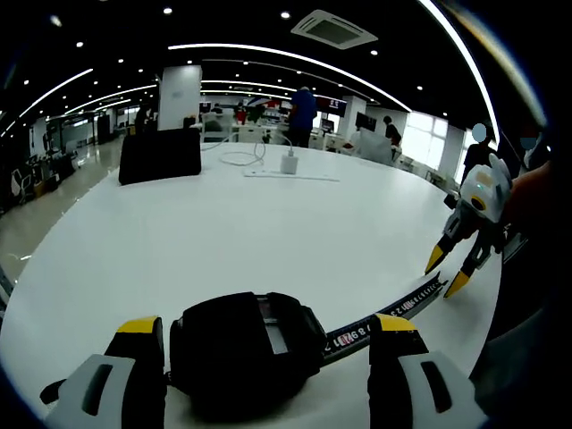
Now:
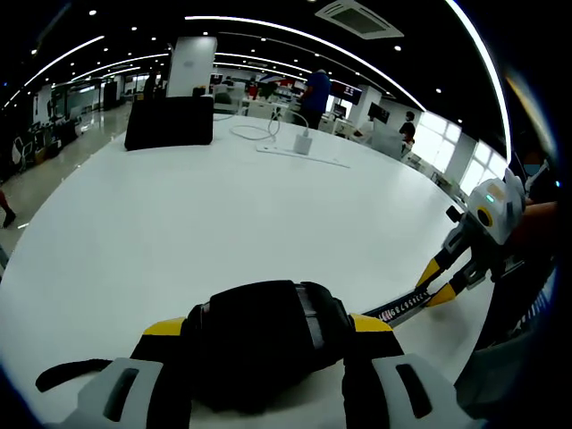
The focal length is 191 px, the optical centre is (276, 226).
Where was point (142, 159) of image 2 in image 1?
[136, 192]
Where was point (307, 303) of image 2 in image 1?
[268, 312]
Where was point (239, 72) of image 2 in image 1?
[227, 98]
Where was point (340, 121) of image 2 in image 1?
[329, 135]
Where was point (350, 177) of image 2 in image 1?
[340, 189]
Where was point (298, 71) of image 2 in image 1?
[283, 91]
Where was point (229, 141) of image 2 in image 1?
[218, 169]
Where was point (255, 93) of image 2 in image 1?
[243, 118]
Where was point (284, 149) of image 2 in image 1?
[272, 171]
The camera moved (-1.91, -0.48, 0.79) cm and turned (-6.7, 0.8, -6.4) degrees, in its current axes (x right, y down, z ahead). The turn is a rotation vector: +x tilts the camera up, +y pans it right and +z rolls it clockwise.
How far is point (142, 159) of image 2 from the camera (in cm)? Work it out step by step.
Same point in image 1: (136, 192)
Lens distortion: too large to triangulate
Estimated depth ≈ 29.9 cm
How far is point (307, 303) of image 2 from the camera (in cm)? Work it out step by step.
Same point in image 1: (268, 312)
Lens distortion: too large to triangulate
Estimated depth ≈ 7.1 cm
